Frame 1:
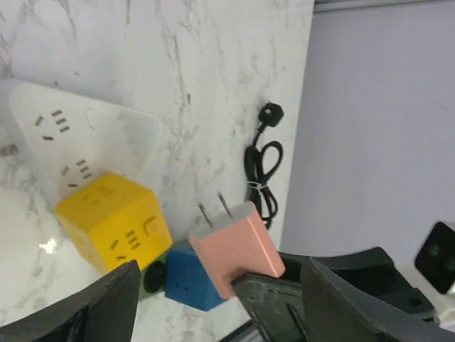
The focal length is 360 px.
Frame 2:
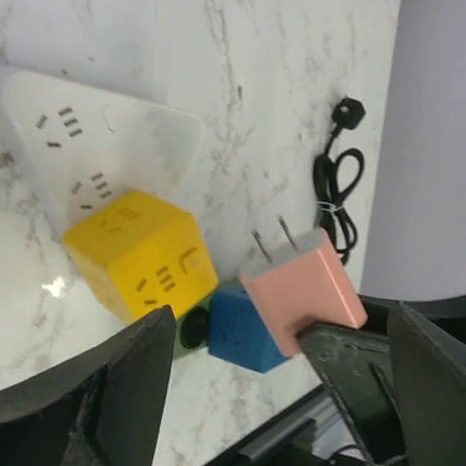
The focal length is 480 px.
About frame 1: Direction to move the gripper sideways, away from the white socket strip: right.
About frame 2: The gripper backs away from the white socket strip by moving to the right.
